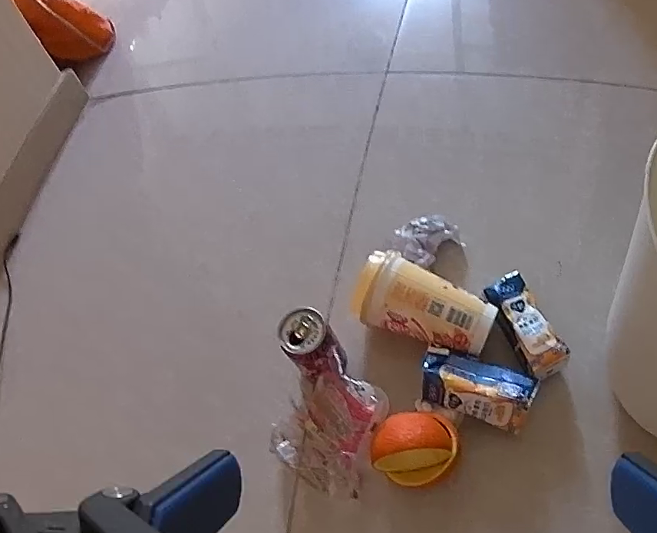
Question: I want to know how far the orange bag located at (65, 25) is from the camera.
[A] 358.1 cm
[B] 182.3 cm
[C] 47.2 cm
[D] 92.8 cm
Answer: D

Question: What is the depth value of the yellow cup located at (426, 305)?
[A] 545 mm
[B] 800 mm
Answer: A

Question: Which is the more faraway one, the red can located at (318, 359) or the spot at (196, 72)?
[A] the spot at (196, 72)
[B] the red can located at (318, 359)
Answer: A

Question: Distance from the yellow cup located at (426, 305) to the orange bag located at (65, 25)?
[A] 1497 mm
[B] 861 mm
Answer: B

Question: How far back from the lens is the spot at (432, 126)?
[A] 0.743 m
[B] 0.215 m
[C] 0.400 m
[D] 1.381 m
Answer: A

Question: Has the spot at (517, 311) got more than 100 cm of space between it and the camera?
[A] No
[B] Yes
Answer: A

